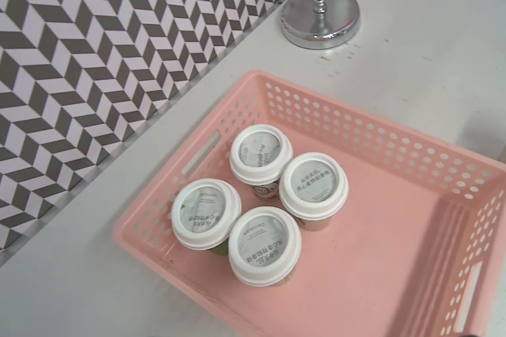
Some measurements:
- If you had to point to where the salmon-pink basket at pixel [390, 289] isn't, would you point right or left of centre?
- left
- Would taping a card over the right half of the image leave the salmon-pink basket at pixel [390, 289] mostly uncovered?
- no
